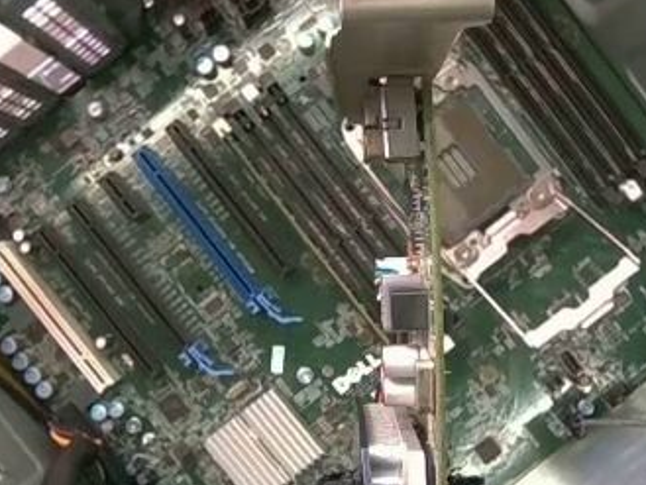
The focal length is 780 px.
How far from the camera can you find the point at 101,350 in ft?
1.244

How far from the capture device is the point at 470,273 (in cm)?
36.9

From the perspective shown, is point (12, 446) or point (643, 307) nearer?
point (12, 446)

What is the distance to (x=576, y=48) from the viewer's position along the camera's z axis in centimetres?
37.7

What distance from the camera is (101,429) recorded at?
14.73 inches

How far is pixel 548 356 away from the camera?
1.237ft

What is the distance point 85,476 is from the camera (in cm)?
32.9

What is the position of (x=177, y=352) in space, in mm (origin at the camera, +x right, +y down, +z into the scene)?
(-71, 54, 380)

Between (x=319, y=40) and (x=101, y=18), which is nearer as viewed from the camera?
(x=101, y=18)

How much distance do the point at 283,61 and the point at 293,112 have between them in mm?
26

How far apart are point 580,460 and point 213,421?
0.189 meters

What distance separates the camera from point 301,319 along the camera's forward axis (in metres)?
0.378

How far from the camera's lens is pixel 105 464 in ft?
1.148

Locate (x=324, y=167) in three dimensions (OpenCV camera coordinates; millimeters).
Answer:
(1, -36, 377)

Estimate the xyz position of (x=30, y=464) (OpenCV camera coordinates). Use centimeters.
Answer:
(-13.2, 10.1, 35.1)

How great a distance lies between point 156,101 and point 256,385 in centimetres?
14.7

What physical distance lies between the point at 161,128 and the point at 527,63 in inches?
7.10

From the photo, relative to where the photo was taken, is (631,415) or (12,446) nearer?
(12,446)

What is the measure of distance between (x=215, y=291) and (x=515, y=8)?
201 mm

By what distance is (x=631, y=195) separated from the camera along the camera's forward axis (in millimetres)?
360

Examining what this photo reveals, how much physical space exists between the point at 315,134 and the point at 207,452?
0.165m
